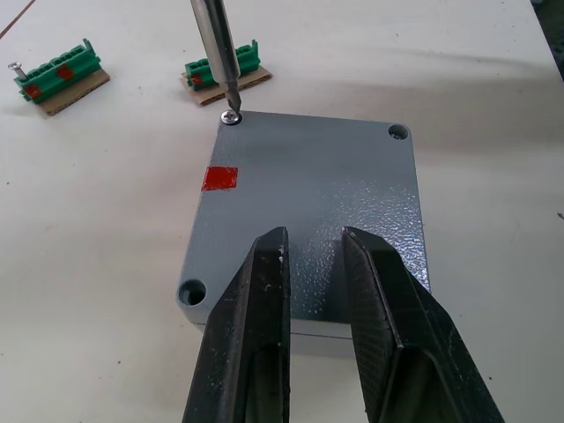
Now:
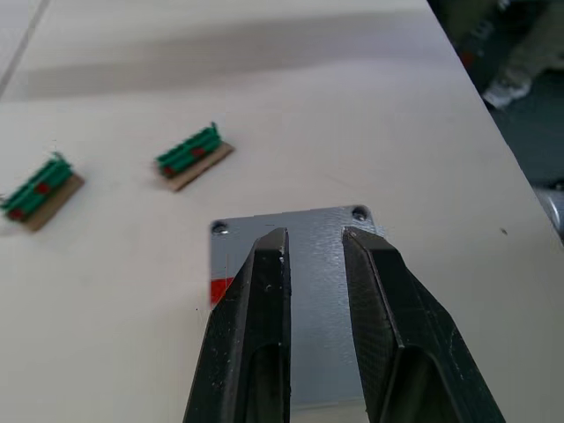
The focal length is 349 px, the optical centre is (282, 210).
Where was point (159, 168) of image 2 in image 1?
[188, 78]
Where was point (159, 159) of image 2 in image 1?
[189, 67]
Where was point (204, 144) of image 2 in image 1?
[239, 62]
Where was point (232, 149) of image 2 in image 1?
[269, 75]
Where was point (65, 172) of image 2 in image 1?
[91, 62]
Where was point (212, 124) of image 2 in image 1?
[253, 43]
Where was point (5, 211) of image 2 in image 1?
[22, 86]
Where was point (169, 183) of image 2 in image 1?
[195, 96]
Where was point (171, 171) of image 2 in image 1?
[199, 82]
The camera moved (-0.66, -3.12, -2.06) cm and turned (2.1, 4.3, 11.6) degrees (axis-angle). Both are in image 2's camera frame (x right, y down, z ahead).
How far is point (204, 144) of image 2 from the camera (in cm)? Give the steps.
In image 1: (239, 62)
Lens distortion: small
Corrected for the turn = (239, 62) rotated by (-2.1, -4.3, -11.6) degrees = (185, 89)
Shift in y = 89 - 144 = -55 px
Pixels from centre = 89 - 210 = -121 px
Depth = (focal length · move down - pixels from centre · move ahead) / shift = (349 · (-3.12) - (-121) · (-2.06)) / (-55) = (-1088.88 - 249.26) / (-55) = -1338.14 / (-55) = 24.3 cm
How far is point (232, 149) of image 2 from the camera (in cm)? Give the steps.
In image 1: (269, 75)
Lens distortion: small
Corrected for the turn = (269, 75) rotated by (-2.1, -4.3, -11.6) degrees = (218, 96)
Shift in y = 96 - 149 = -53 px
Pixels from centre = 96 - 210 = -114 px
Depth = (focal length · move down - pixels from centre · move ahead) / shift = (349 · (-3.12) - (-114) · (-2.06)) / (-53) = (-1088.88 - 234.84) / (-53) = -1323.72 / (-53) = 25.0 cm
